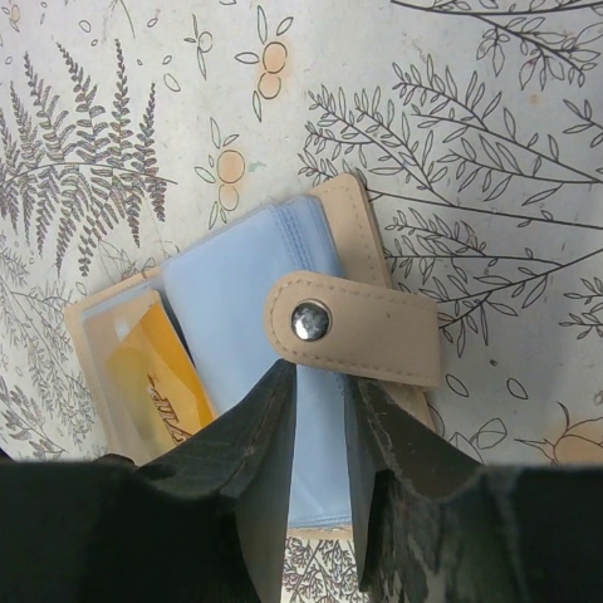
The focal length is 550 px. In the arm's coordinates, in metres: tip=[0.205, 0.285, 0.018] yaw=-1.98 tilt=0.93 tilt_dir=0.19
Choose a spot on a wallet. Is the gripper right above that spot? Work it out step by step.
Wallet: pixel (297, 254)
Going straight down, the gripper lands at: (337, 368)
Gap right in the picture ≈ -0.012 m
Gap up in the picture ≈ 0.033 m
Picture right, in the arm's axes = (cos(yaw), sin(yaw)) = (cos(-1.98), sin(-1.98)) = (-0.398, -0.917)
Picture up, in the arm's axes = (-sin(yaw), cos(yaw)) = (0.917, -0.398)
Move = gap right * picture right + gap up * picture up = -0.012 * (-0.398, -0.917) + 0.033 * (0.917, -0.398) = (0.035, -0.002) m
Goal = tip + move = (0.205, 0.285) + (0.035, -0.002) = (0.240, 0.283) m
Length of the move = sqrt(0.035^2 + (-0.002)^2) = 0.035 m
Lined up (within 0.02 m)? 0.035 >= 0.02, so no
